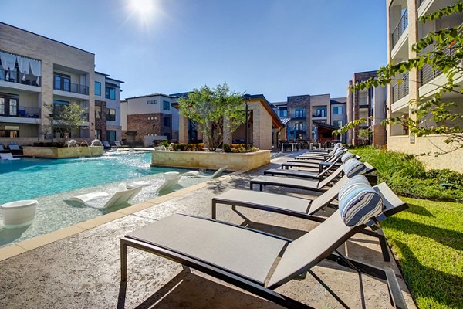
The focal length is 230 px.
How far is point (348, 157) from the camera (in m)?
5.203
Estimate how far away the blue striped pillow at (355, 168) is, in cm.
331.6
